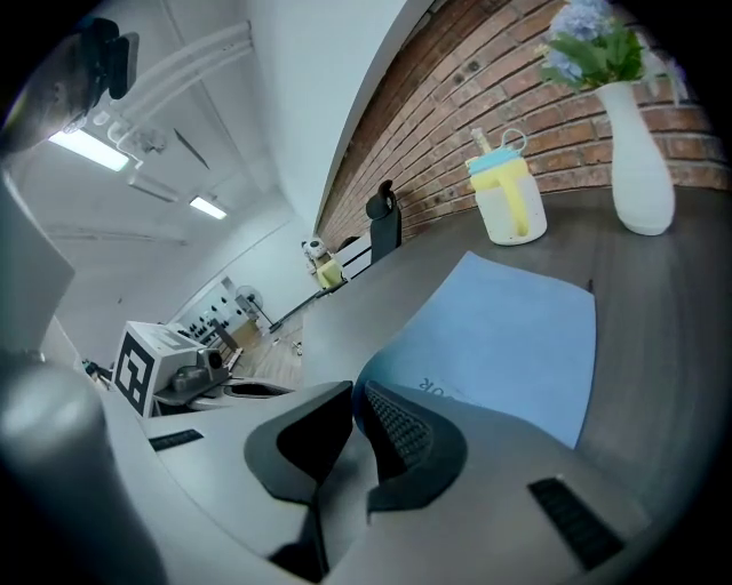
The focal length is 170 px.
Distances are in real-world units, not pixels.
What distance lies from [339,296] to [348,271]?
0.736m

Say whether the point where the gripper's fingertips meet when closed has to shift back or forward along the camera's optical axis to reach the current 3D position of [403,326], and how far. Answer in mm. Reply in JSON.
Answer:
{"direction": "forward", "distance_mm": 146}

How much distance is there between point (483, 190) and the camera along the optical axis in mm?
230

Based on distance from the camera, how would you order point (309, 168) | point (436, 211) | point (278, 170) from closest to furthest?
point (436, 211), point (309, 168), point (278, 170)

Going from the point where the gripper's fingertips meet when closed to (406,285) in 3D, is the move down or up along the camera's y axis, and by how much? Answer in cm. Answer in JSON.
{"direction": "up", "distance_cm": 8.0}

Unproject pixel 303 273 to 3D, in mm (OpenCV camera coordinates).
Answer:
(-1391, -577, 3984)

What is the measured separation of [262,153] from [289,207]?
1495 millimetres

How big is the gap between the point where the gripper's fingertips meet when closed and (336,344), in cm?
22.0

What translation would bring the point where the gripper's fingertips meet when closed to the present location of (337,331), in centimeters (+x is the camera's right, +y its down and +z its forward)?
(-4.4, 2.0, 25.7)

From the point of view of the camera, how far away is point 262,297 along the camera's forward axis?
379.5cm

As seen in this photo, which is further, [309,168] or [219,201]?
[219,201]

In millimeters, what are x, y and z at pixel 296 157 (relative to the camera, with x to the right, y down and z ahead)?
(-654, -1416, 1394)

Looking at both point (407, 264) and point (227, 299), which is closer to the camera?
point (407, 264)

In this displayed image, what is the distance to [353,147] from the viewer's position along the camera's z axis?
0.890 m

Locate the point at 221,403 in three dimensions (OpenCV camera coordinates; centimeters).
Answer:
(-10.6, 8.0, 9.6)

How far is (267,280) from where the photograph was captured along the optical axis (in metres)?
3.759

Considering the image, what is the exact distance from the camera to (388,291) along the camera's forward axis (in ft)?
1.274

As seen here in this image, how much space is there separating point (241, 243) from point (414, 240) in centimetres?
421.3

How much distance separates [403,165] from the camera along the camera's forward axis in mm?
724

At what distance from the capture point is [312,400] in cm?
7.8

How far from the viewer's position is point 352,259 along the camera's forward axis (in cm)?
128.8

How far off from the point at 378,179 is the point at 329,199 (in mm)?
1039

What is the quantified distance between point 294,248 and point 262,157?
6.663 ft

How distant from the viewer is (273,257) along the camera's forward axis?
371.8 centimetres

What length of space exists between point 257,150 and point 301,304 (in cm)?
329.0

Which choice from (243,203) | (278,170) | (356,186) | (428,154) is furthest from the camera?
(243,203)

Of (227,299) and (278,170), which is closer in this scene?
(278,170)
